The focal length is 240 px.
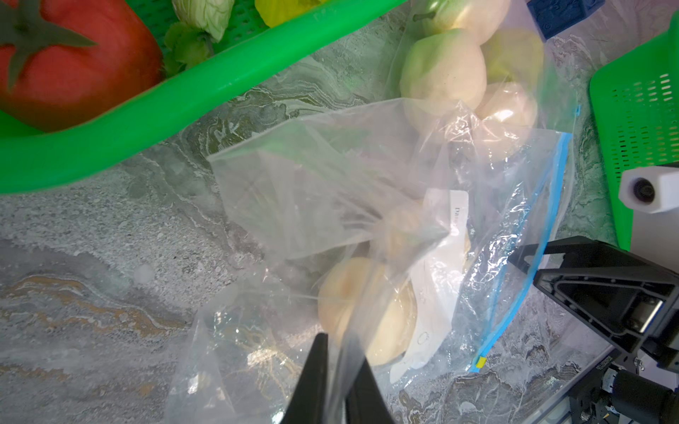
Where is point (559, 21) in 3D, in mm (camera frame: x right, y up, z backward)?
(292, 229, -311)

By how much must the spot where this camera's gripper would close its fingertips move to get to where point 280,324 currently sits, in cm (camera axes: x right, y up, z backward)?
(-4.7, -4.0, -10.3)

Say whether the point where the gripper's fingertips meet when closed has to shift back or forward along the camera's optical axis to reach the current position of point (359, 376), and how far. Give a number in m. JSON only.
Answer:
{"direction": "back", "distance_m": 0.025}

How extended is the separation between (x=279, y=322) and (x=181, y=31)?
0.649 feet

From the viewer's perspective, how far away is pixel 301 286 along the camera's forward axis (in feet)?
0.671

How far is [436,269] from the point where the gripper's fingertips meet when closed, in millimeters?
103

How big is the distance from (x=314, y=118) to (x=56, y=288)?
209 mm

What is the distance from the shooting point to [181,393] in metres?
0.175

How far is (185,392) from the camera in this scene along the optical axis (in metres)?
0.176

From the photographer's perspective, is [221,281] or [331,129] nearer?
[221,281]

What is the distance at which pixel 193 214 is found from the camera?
0.178m

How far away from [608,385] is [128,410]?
0.629 meters

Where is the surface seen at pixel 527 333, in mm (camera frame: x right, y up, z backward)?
(265, -164, -330)

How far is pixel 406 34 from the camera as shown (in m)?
0.250

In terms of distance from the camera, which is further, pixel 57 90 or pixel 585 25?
pixel 585 25

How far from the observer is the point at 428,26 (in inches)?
8.50

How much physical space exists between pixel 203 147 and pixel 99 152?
10.1cm

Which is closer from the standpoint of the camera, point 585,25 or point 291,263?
point 291,263

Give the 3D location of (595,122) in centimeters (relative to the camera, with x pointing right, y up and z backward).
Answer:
(42.6, 13.1, -39.0)

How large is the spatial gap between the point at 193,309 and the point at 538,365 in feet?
1.475

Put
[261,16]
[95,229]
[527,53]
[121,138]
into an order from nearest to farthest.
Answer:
[121,138] → [95,229] → [261,16] → [527,53]

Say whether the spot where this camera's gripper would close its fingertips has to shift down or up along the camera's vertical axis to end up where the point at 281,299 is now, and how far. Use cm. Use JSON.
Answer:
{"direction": "down", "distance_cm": 2.1}

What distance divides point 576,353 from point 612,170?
28.4cm

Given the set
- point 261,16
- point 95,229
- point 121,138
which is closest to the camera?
point 121,138

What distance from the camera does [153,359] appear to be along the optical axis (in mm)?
169

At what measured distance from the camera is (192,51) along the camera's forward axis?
0.143 metres

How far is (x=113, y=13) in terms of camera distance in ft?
0.362
